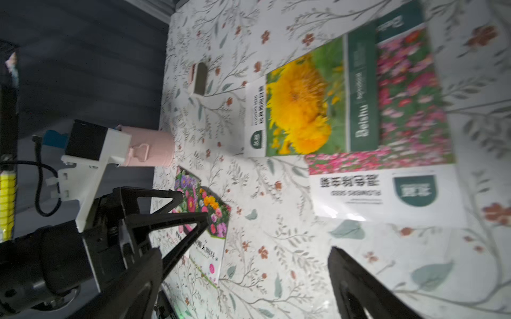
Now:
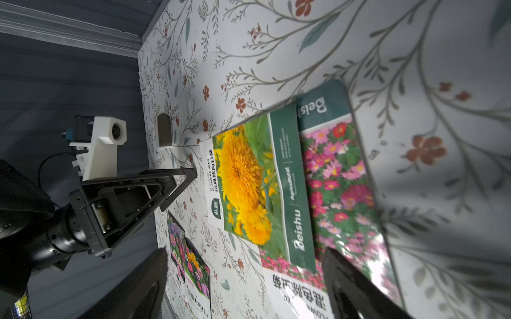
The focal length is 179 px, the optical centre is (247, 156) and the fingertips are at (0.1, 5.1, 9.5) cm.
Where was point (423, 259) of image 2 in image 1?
[472, 113]
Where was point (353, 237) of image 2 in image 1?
[414, 115]
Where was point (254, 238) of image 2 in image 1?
[306, 149]
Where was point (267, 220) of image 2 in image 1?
[326, 126]
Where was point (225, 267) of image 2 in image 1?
[256, 196]
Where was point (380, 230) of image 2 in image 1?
[439, 103]
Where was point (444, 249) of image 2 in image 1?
[489, 100]
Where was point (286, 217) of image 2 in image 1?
[351, 115]
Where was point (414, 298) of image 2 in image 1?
[461, 144]
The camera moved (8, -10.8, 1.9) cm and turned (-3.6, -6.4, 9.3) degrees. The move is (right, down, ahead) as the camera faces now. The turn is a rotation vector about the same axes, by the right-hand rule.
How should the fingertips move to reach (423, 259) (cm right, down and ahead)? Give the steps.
Match in image 1: (472, 113)
Lens distortion: small
With the camera's turn undone = (472, 113) rotated by (3.6, 6.4, -9.3) degrees = (526, 47)
Shift in y = 47 − 259 = -212 px
Pixels from centre = 47 − 156 = -109 px
Depth = (focal length × move down − pixels from centre × move ahead) / shift = (179 × (-10.8) − (-109) × 1.9) / (-212) = (-1933.2 − (-207.1)) / (-212) = -1726.1 / (-212) = 8.1 cm
Right of the camera ≈ 8.0 cm
Down from the camera ≈ 4.4 cm
From the fingertips = (right, down, depth) − fingertips = (8.0, 4.4, 8.1) − (0.1, 5.1, 9.5) = (7.9, -0.7, -1.4) cm
Would closing now pinch that exact spot? no
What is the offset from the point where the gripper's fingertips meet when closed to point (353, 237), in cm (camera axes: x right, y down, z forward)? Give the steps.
Match in image 1: (414, 115)
Lens distortion: small
With the camera's turn undone = (414, 115) rotated by (3.6, 6.4, -9.3) degrees = (449, 65)
Shift in y = 65 − 237 = -172 px
Pixels from centre = 65 − 156 = -91 px
Depth = (focal length × move down − pixels from centre × move ahead) / shift = (179 × (-10.8) − (-91) × 1.9) / (-172) = (-1933.2 − (-172.9)) / (-172) = -1760.3 / (-172) = 10.2 cm
Right of the camera ≈ 6.0 cm
Down from the camera ≈ 4.3 cm
From the fingertips = (right, down, depth) − fingertips = (6.0, 4.3, 10.2) − (0.1, 5.1, 9.5) = (5.9, -0.8, 0.7) cm
Would closing now pinch that exact spot? no
